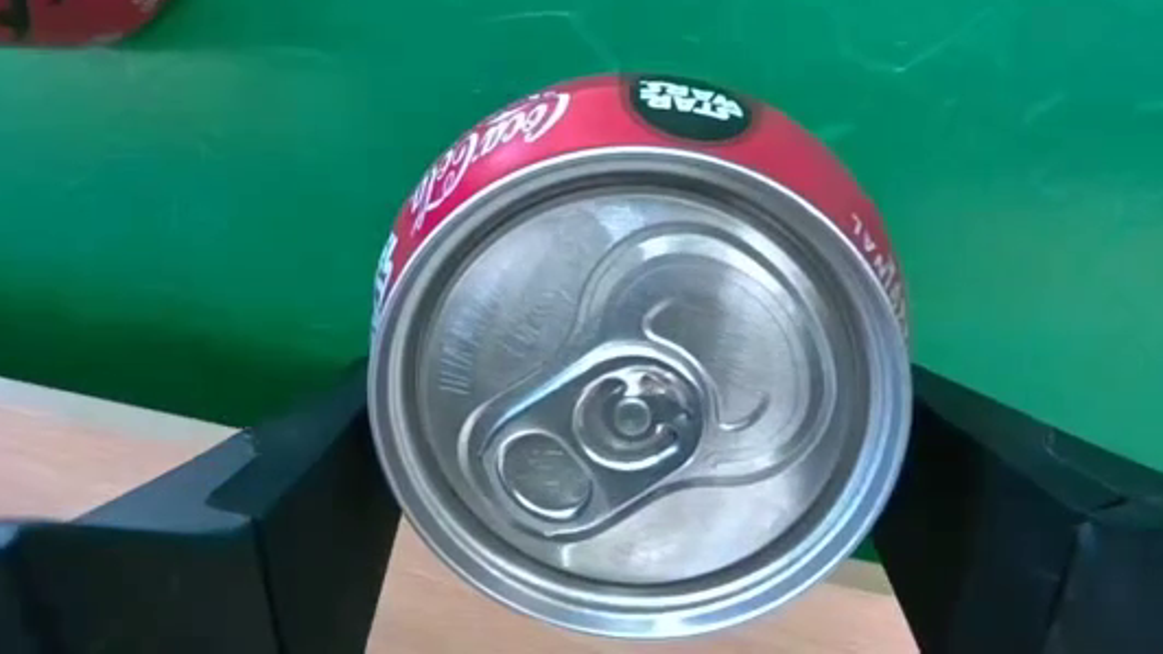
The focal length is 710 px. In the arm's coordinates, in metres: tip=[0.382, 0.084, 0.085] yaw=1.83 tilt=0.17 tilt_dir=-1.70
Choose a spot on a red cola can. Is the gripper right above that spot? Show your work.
Red cola can: pixel (643, 392)
Where the gripper would land: (643, 381)
Gap right in the image ≈ 0.001 m
Gap up in the image ≈ 0.015 m
Image right, in the arm's axes = (cos(yaw), sin(yaw)) = (cos(1.83), sin(1.83)) = (-0.256, 0.967)
Image up, in the arm's axes = (-sin(yaw), cos(yaw)) = (-0.967, -0.256)
Move = gap right · image right + gap up · image up = 0.001 · (-0.256, 0.967) + 0.015 · (-0.967, -0.256) = (-0.015, -0.003) m
Goal = tip + move = (0.382, 0.084) + (-0.015, -0.003) = (0.367, 0.081) m
Length of the move = √((-0.015)² + (-0.003)²) = 0.015 m
Lined up (within 0.02 m)? 0.015 < 0.02, so yes
